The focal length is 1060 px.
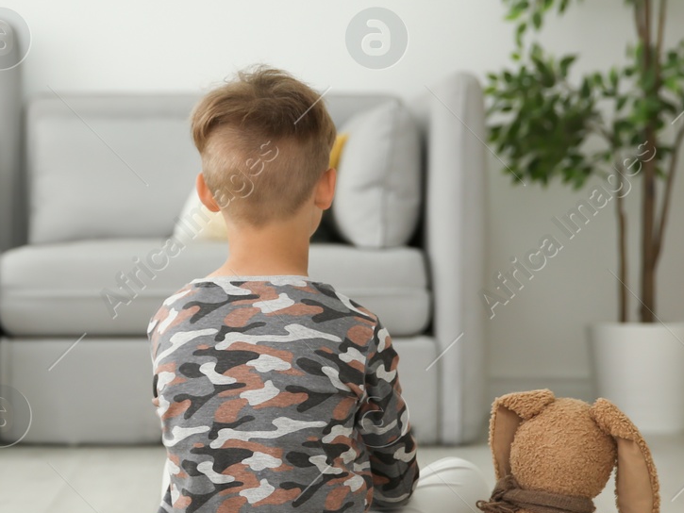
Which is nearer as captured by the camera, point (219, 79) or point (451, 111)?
point (451, 111)

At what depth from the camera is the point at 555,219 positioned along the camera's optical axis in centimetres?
329

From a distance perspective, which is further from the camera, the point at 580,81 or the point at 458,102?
the point at 580,81

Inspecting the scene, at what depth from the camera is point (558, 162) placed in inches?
112

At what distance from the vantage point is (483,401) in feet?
8.39

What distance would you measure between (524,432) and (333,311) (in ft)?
0.96

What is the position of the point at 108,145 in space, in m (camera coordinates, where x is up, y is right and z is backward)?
(0.31, -0.66, -2.92)

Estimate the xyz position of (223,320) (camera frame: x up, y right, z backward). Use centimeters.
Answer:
(-7, -13, -111)

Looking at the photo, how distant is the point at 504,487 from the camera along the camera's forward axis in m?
1.27

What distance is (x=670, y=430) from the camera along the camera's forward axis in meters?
2.81

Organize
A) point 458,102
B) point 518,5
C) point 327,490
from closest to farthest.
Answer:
point 327,490 < point 458,102 < point 518,5

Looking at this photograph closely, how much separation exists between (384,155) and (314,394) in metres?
1.55

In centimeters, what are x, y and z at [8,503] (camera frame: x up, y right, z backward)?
(-45, -61, -188)

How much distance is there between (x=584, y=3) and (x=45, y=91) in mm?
1649

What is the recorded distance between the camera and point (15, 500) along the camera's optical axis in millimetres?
1906

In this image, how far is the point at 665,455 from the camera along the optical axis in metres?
2.48

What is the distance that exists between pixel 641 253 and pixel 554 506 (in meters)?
2.07

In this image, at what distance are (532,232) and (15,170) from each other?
1560 millimetres

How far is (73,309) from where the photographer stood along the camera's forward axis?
237 cm

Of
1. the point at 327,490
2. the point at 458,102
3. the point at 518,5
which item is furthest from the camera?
the point at 518,5

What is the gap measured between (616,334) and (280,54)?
1252mm

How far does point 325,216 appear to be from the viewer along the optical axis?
8.83 ft
